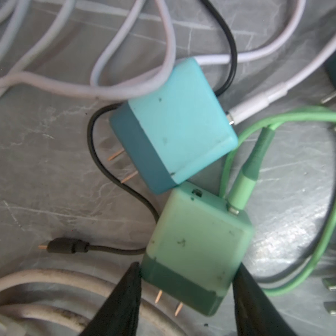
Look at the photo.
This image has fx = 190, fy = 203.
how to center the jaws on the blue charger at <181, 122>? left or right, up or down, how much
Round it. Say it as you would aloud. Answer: Left: zero centimetres / up: seven centimetres
